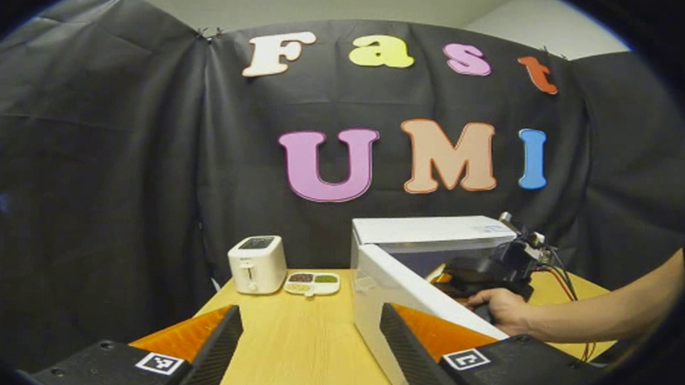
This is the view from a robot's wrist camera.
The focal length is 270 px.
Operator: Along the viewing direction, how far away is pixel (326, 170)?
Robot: 86 cm
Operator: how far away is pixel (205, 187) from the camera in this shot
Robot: 84 cm
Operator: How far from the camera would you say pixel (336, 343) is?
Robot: 48 cm
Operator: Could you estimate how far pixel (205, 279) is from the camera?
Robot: 87 cm
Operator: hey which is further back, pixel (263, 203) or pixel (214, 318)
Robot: Pixel (263, 203)
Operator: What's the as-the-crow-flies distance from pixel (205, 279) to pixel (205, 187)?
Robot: 41 cm
